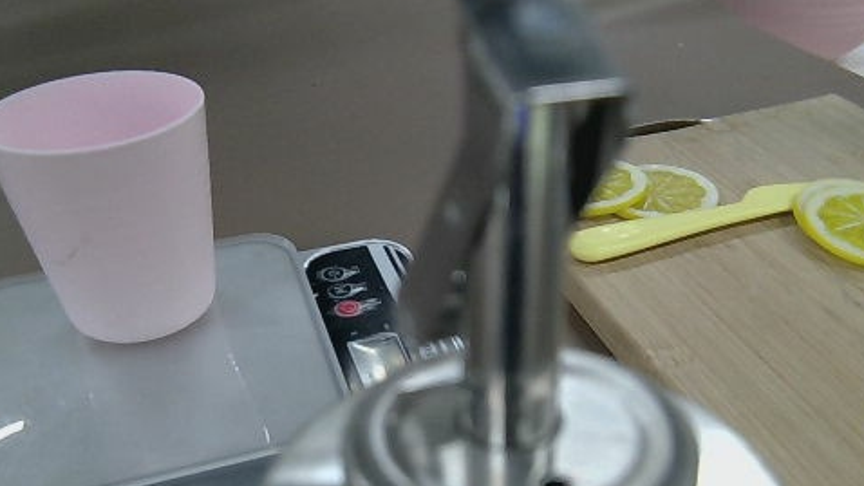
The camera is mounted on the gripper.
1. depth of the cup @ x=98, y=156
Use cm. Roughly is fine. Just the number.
26
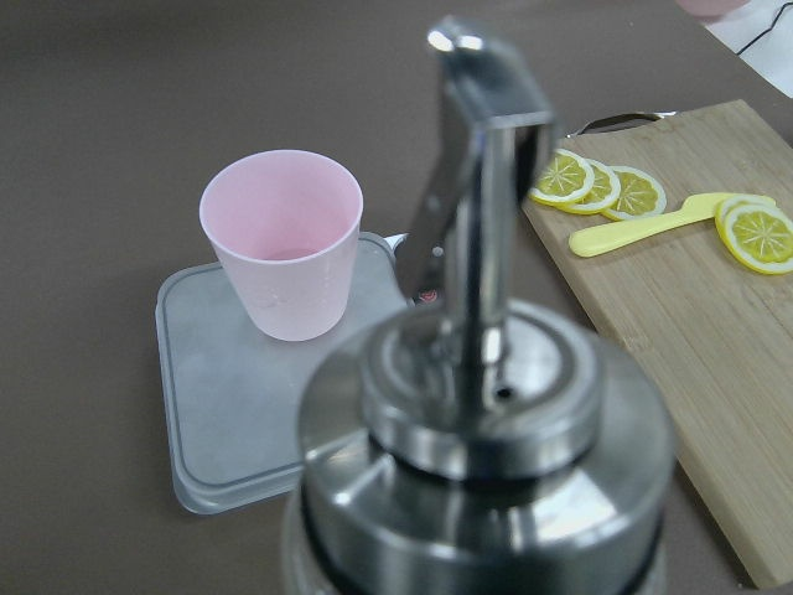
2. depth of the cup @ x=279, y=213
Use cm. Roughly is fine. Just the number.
32
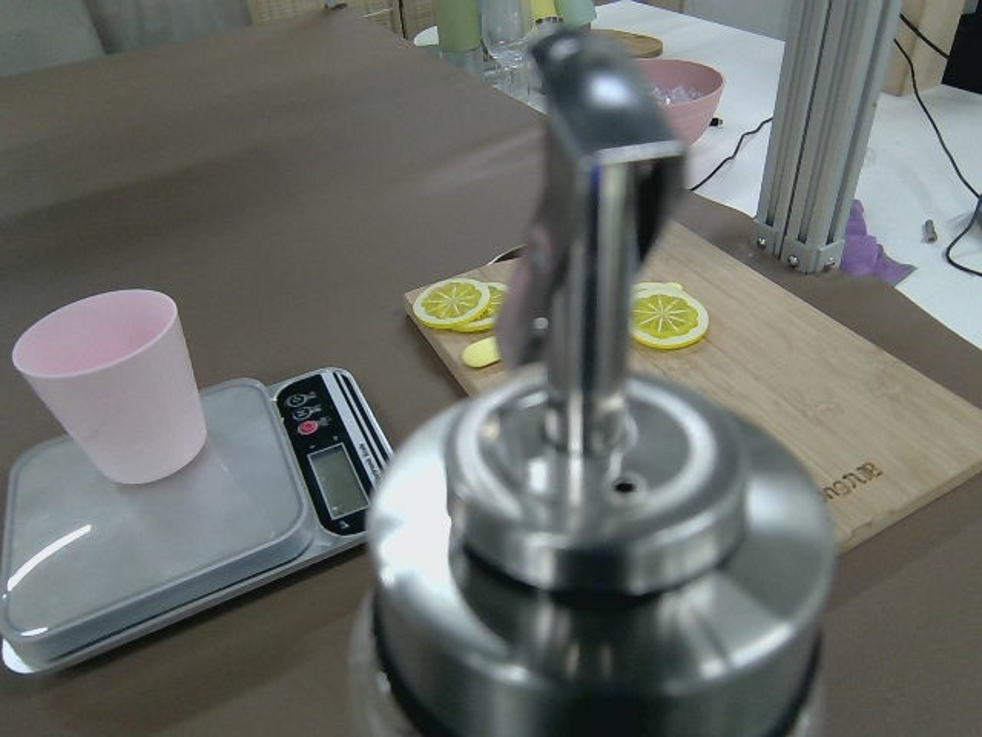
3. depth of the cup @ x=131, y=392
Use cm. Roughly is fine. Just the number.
34
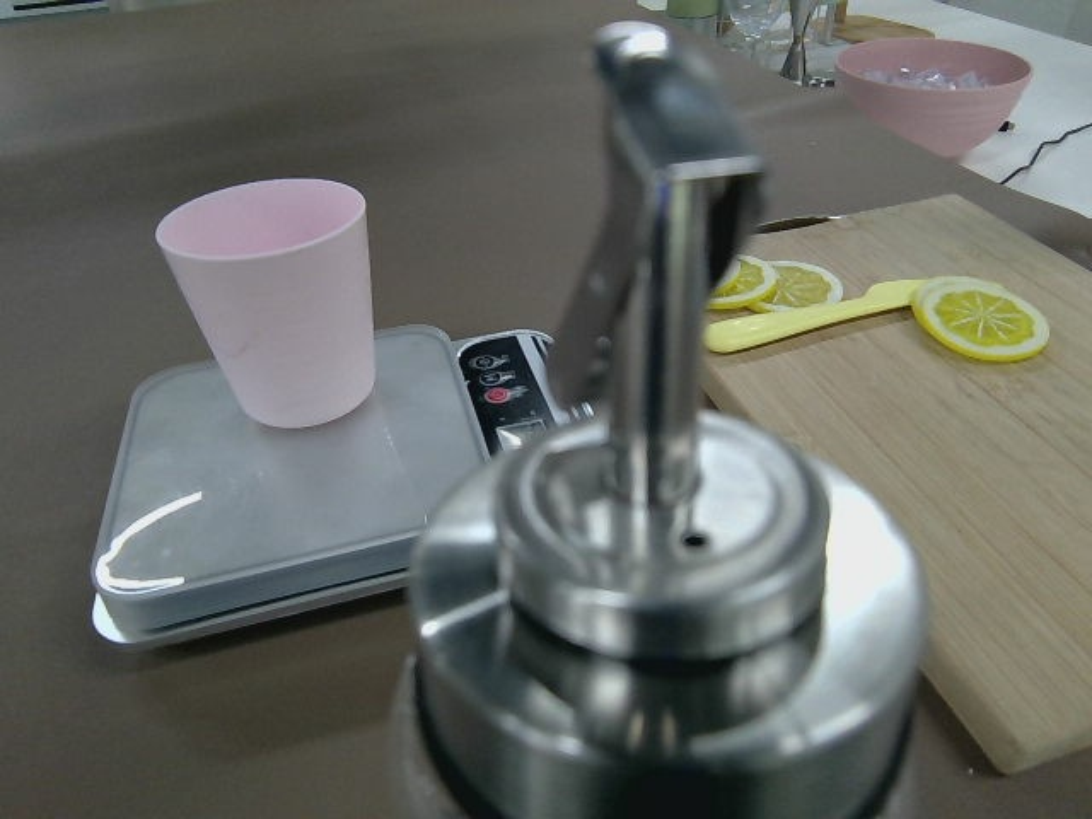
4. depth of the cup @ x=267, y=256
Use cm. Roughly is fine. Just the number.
27
